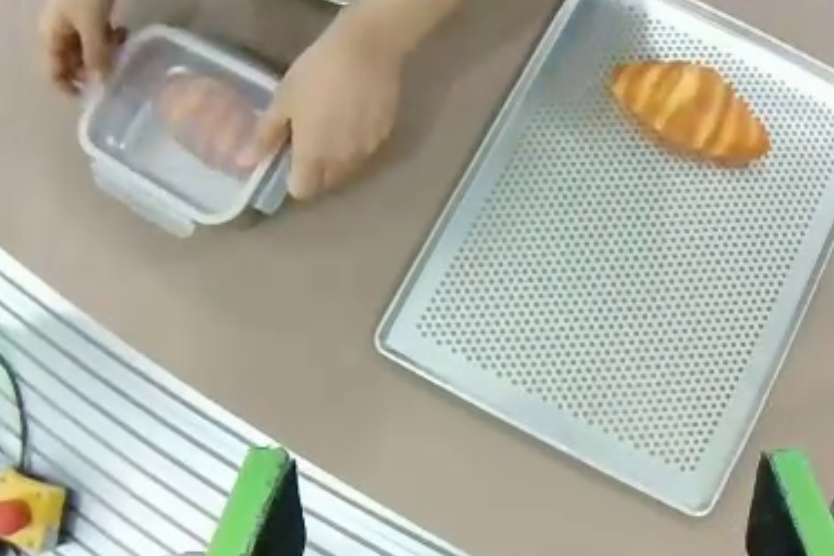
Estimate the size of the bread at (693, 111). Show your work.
Physical size ≈ 12.3 cm
Edge pixels: (639, 62), (748, 161)
Apparent size = sqrt((748 - 639)^2 + (161 - 62)^2) = 147 px
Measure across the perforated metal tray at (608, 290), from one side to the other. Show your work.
Physical size ≈ 30.7 cm
Edge pixels: (480, 151), (802, 312)
Apparent size = sqrt((802 - 480)^2 + (312 - 151)^2) = 360 px
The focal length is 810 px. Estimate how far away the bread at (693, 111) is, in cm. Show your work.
Distance from the camera = focal length * physical size / apparent size = 810 * 12.3 / 147 = 67.8 cm
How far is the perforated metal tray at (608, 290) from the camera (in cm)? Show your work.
Distance from the camera = focal length * physical size / apparent size = 810 * 30.7 / 360 = 69.1 cm
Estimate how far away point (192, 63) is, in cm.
68.3
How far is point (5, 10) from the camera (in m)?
0.74
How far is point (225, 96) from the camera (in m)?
0.67
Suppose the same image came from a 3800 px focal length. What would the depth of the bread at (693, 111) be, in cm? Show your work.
Distance from the camera = focal length * physical size / apparent size = 3800 * 12.3 / 147 = 318.0 cm
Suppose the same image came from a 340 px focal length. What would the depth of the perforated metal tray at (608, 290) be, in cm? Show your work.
Distance from the camera = focal length * physical size / apparent size = 340 * 30.7 / 360 = 29.0 cm
